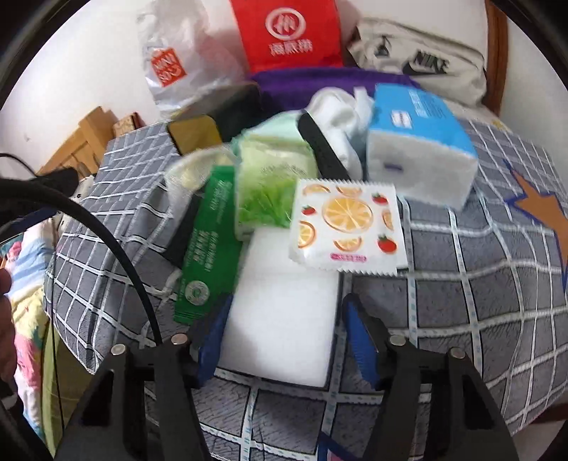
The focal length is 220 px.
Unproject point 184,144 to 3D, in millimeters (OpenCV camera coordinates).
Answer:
(-129, -120, 229)

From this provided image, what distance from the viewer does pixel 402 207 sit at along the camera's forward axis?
149 mm

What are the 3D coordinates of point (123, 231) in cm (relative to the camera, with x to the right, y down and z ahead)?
(-17.9, -1.1, 18.7)

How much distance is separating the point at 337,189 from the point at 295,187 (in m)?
0.026

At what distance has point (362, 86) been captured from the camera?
0.325 m

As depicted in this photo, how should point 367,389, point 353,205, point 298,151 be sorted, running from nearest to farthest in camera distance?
point 367,389, point 353,205, point 298,151

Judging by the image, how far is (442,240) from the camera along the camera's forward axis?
0.131 metres

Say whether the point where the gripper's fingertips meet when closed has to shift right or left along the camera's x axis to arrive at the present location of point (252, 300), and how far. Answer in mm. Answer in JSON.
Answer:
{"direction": "left", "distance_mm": 19}

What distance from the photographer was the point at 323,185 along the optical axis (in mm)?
131

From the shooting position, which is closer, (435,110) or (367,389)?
(367,389)

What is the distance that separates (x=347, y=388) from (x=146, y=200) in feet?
0.789

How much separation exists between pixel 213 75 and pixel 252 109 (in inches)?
10.82

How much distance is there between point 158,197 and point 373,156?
213 mm

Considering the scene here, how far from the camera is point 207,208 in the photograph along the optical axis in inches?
6.07

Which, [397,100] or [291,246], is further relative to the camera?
[397,100]

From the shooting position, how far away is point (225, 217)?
0.150 meters

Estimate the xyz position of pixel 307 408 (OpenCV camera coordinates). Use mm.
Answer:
(10, 86, 88)

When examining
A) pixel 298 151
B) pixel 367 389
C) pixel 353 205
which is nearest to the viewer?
pixel 367 389

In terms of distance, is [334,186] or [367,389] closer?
[367,389]

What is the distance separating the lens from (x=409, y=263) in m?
0.128

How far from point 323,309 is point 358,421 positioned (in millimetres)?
66

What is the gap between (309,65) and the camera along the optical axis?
0.378m

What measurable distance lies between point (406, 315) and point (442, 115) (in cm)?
16.7

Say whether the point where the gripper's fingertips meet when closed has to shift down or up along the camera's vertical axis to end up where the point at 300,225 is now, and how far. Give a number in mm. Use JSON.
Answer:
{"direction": "up", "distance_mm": 45}

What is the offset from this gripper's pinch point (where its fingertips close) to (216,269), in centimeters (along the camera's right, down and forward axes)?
(-4.9, -1.8, 1.0)

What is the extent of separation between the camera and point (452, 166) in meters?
0.115

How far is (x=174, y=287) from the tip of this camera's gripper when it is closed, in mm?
86
